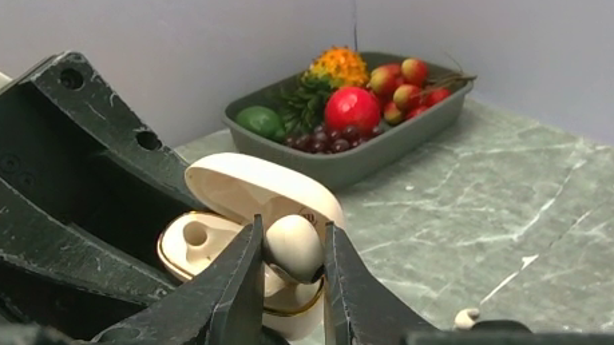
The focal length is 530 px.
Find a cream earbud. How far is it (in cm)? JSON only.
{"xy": [293, 242], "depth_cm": 13.2}
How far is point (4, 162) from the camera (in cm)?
16.9
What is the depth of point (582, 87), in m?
0.72
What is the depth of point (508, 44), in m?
0.78
